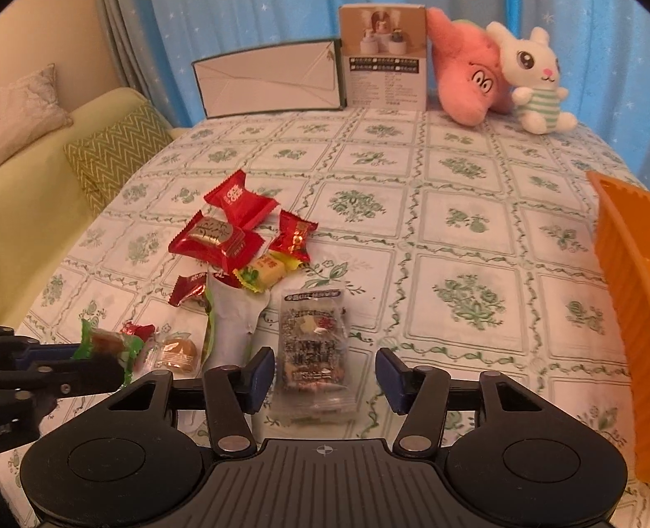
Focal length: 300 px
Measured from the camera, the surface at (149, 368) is 18.8 cm away.
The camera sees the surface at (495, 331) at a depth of 17.9 cm.
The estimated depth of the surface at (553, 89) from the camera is 32.6 cm.
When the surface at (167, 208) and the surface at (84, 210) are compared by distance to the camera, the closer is the surface at (167, 208).
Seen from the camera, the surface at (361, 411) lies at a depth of 15.8 cm.
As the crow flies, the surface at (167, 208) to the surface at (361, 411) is 30.8 cm.
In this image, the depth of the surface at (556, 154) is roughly 33.6 cm.
